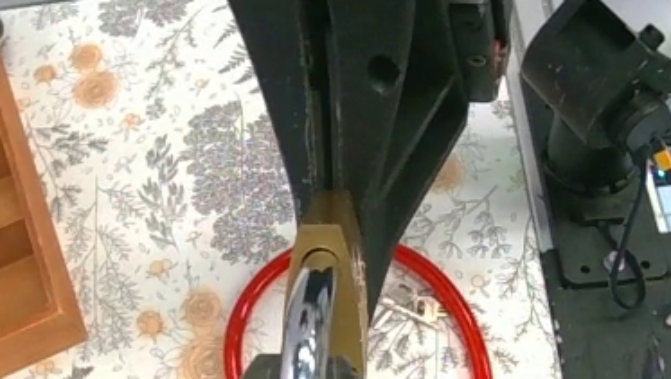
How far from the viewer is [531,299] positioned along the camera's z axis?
53.0 centimetres

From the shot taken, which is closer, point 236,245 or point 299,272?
point 299,272

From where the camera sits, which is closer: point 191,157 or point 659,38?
point 659,38

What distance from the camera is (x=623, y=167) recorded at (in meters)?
0.54

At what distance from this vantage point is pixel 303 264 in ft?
0.52

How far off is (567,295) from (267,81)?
379 mm

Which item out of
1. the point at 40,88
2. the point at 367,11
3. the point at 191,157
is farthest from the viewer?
the point at 40,88

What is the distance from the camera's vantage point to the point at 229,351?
52.2cm

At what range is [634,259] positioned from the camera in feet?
1.73

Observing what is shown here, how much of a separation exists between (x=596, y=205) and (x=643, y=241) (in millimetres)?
40

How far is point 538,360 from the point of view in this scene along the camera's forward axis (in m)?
0.51

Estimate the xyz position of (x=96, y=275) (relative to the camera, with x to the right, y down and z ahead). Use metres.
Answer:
(-0.180, 0.065, 0.573)

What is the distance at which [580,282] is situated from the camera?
0.52 m

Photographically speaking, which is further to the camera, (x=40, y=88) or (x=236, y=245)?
(x=40, y=88)

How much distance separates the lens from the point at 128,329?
54.7 centimetres

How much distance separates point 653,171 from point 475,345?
0.632 ft

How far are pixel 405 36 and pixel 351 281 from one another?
0.201 feet

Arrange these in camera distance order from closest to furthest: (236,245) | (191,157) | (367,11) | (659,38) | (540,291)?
(367,11), (659,38), (540,291), (236,245), (191,157)

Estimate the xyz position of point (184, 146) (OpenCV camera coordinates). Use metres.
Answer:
(-0.122, -0.034, 0.630)

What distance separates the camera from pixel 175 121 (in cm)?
64.5

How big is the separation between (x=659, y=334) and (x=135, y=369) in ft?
1.16

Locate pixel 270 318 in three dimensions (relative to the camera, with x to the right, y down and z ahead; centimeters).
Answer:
(-4.6, 9.2, 54.1)

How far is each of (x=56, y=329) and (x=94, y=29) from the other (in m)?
0.31
